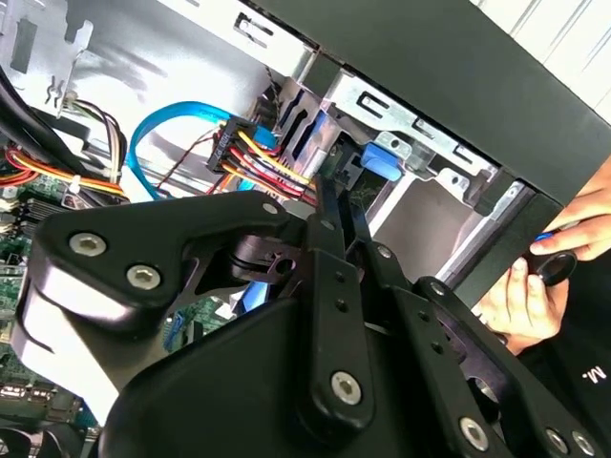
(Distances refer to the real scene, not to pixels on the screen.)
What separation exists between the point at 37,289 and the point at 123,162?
0.605 feet

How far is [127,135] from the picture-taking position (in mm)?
285

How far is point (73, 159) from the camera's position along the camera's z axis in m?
0.196

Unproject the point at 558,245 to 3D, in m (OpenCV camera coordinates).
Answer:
(0.241, 0.018, 0.355)

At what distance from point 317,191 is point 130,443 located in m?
0.107

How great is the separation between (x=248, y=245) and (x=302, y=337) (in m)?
0.038

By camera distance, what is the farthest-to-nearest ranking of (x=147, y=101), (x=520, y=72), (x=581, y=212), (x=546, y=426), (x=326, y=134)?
1. (x=581, y=212)
2. (x=147, y=101)
3. (x=326, y=134)
4. (x=520, y=72)
5. (x=546, y=426)

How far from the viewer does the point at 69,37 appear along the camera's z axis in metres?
0.196

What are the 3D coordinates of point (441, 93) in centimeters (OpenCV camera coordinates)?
(4.8, -4.6, 13.1)

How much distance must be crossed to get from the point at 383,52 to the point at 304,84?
27mm

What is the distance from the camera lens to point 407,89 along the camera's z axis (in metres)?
0.128

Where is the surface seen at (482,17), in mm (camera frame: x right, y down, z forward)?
(57, -67, 120)

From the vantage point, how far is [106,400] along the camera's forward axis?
0.064 m

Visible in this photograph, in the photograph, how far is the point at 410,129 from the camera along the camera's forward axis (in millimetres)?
140

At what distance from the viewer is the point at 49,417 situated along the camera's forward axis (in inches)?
13.49

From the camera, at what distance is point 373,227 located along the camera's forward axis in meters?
0.177

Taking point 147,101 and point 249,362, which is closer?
point 249,362

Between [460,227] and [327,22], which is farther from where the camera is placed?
[460,227]

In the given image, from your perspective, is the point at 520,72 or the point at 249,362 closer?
the point at 249,362

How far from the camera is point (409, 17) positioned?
0.116m

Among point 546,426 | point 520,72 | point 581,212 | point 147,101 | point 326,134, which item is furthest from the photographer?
point 581,212

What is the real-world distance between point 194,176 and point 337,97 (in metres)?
0.207

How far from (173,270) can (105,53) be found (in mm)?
245
